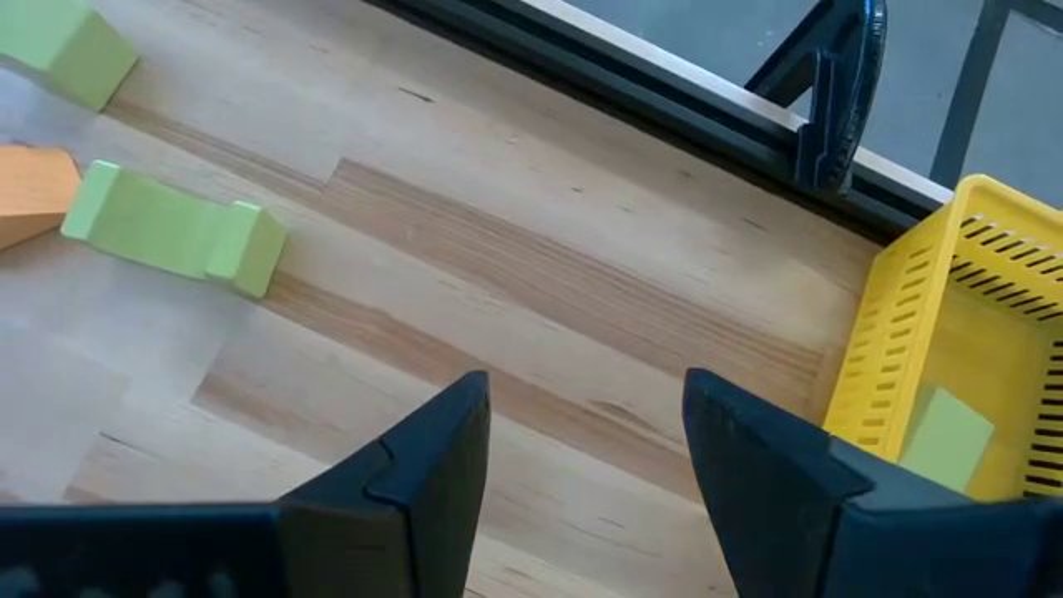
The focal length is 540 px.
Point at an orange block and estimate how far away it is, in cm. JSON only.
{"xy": [39, 168], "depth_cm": 20.2}
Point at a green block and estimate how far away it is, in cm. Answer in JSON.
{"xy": [208, 241], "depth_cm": 20.5}
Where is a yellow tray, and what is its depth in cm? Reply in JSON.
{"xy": [957, 329], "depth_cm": 24.5}
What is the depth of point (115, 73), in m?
0.22
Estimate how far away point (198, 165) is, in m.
0.22
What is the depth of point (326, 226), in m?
0.23
